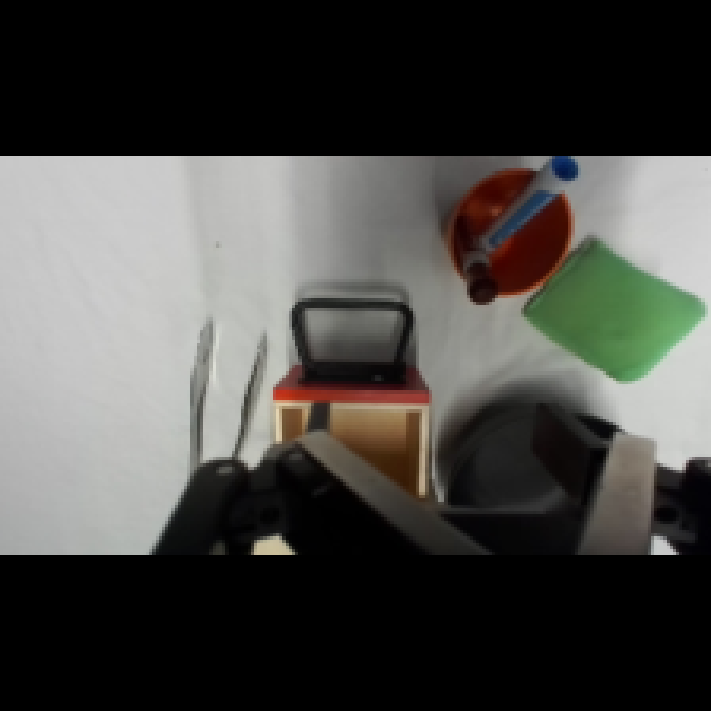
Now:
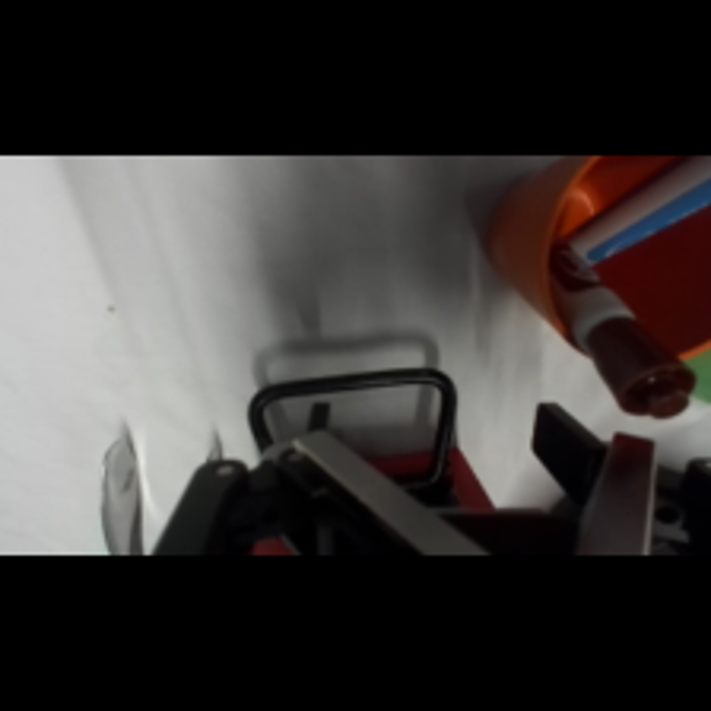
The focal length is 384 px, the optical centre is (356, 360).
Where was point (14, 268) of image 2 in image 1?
[166, 213]
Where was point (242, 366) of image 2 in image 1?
[288, 290]
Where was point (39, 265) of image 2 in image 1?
[181, 213]
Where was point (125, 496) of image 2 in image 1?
[202, 367]
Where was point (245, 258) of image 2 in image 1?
[300, 224]
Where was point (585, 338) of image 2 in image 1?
[466, 271]
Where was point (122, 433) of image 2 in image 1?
[207, 324]
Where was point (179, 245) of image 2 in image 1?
[263, 211]
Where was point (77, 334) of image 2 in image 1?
[193, 258]
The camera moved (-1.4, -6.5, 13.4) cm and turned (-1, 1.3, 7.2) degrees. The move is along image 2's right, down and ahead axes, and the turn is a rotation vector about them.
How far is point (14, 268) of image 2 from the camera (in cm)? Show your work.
Match in image 1: (166, 213)
Lens distortion: small
With the camera's turn undone = (166, 213) rotated by (1, -1.3, -7.2) degrees = (136, 230)
Parallax in x = 136 - 14 = 122 px
Pixels from centre = 136 - 356 = -220 px
Depth = (focal length * move right - pixels from centre * move ahead) / parallax = (384 * (-1.4) - (-220) * 13.4) / 122 = (-537.6 - (-2948)) / 122 = 2410.4 / 122 = 19.8 cm
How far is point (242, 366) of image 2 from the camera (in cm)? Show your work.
Match in image 1: (288, 290)
Lens distortion: small
With the camera's turn undone = (288, 290) rotated by (1, -1.3, -7.2) degrees = (270, 292)
Parallax in y = 292 - 366 = -74 px
Pixels from centre = 292 - 360 = -68 px
Depth = (focal length * move down - pixels from centre * move ahead) / parallax = (384 * (-6.5) - (-68) * 13.4) / (-74) = (-2496 - (-911.2)) / (-74) = -1584.8 / (-74) = 21.4 cm
